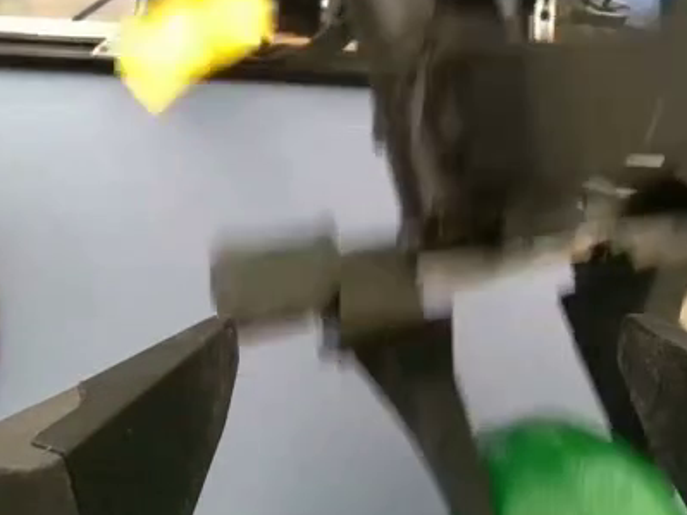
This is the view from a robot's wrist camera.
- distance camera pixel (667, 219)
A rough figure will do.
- 17 centimeters
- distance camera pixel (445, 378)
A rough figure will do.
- 17 centimeters
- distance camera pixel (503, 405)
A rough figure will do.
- 28 centimeters
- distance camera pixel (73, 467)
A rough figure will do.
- 6 centimeters
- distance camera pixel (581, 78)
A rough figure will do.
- 12 centimeters
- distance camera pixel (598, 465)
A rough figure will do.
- 19 centimeters
